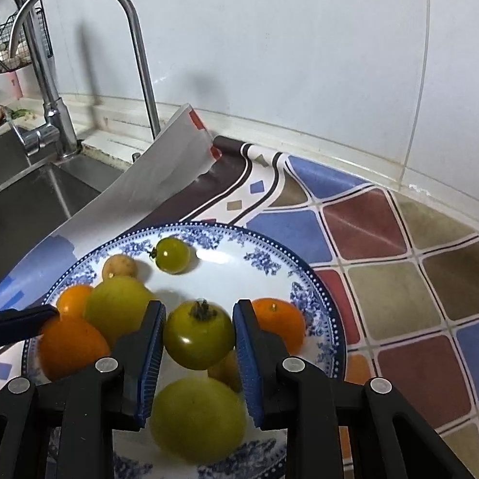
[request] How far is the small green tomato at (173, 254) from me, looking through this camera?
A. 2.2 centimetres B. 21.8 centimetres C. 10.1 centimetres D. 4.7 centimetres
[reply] B
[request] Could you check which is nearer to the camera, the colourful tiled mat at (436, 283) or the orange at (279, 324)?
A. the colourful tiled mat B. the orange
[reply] B
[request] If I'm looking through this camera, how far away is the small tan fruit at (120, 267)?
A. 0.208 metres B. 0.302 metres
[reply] A
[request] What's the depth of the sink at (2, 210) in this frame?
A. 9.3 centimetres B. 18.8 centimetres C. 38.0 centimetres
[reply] C
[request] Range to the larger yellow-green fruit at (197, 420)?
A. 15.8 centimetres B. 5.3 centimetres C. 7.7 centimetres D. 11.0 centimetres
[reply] D
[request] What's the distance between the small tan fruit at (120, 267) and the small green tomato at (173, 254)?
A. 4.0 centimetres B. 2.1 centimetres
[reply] A
